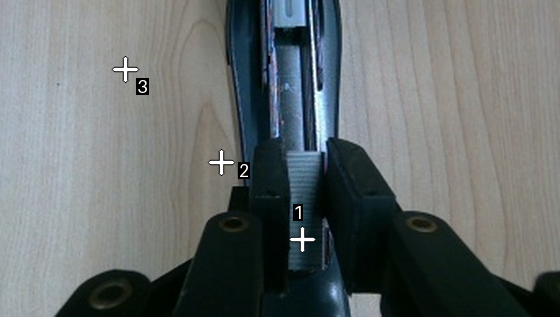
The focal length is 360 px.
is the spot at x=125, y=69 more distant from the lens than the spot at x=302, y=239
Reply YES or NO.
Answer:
YES
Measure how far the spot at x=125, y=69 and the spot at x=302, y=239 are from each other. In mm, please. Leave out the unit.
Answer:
123
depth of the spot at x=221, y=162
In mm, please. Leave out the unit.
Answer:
165
